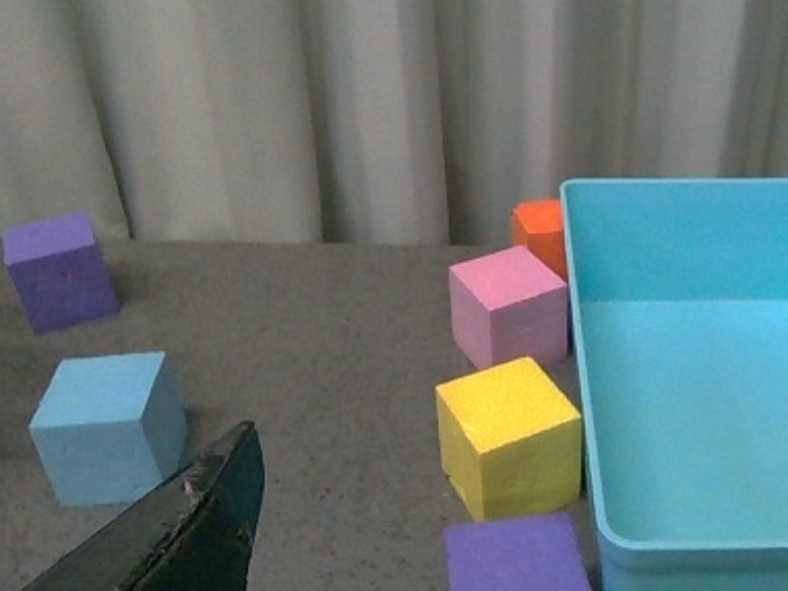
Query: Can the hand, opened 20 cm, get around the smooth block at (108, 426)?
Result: Yes
